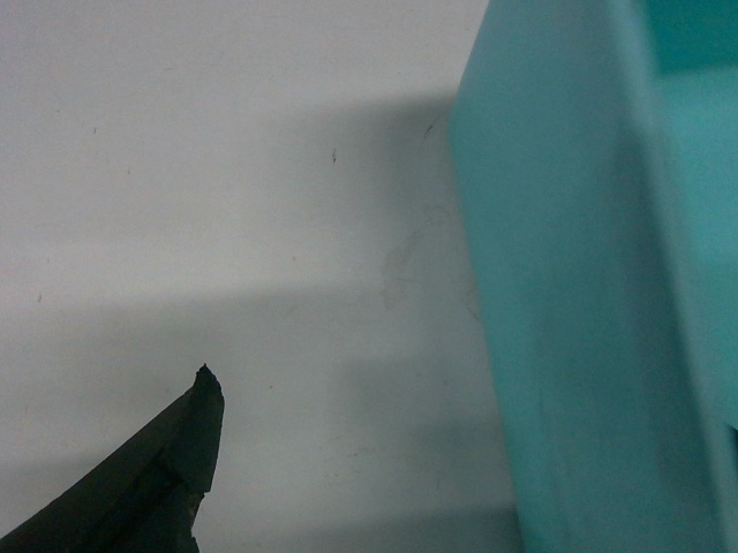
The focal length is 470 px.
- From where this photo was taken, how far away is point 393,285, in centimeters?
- About 15.8 cm
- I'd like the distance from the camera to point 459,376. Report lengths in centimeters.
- About 15.0 cm
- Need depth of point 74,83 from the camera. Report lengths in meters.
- About 0.159 m
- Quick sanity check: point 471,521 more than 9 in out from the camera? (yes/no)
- No
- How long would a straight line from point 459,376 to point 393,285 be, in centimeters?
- About 3.7 cm
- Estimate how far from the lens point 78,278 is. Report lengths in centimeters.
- About 15.0 cm
